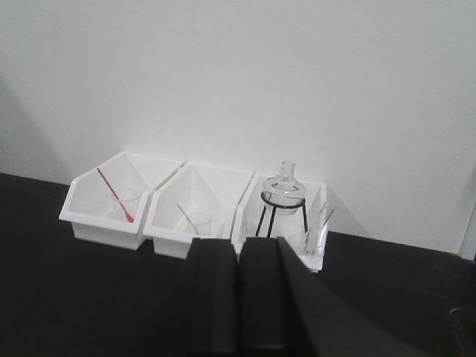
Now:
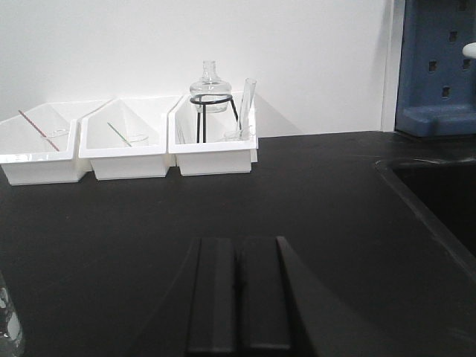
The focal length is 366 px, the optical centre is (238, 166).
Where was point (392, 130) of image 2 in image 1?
[471, 259]
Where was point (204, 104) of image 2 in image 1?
[274, 206]
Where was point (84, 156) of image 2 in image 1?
[148, 233]
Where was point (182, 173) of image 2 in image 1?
hidden
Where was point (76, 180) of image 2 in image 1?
[135, 248]
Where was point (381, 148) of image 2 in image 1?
[457, 286]
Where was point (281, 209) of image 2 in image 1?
out of view
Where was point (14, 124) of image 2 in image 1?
[90, 181]
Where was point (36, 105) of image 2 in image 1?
[114, 154]
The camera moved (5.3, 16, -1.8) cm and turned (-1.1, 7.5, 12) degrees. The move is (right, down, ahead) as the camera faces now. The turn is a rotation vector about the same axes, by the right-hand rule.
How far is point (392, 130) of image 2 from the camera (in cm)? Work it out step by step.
Same point in image 1: (471, 259)
Lens distortion: small
Without the rotation = (471, 259) rotated by (1.1, -7.5, -12) degrees = (420, 203)
Disparity in y = 203 - 130 = 73 px
Pixels from centre = 203 - 166 = 37 px
Depth = (focal length * move down - pixels from centre * move ahead) / disparity = (366 * 16 - 37 * (-1.8)) / 73 = (5856 - (-66.6)) / 73 = 5922.6 / 73 = 81.1 cm
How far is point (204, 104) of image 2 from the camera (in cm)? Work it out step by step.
Same point in image 1: (274, 206)
Lens distortion: small
Without the rotation = (274, 206) rotated by (1.1, -7.5, -12) degrees = (233, 195)
Disparity in y = 195 - 104 = 91 px
Pixels from centre = 195 - 166 = 29 px
Depth = (focal length * move down - pixels from centre * move ahead) / disparity = (366 * 16 - 29 * (-1.8)) / 91 = (5856 - (-52.2)) / 91 = 5908.2 / 91 = 64.9 cm
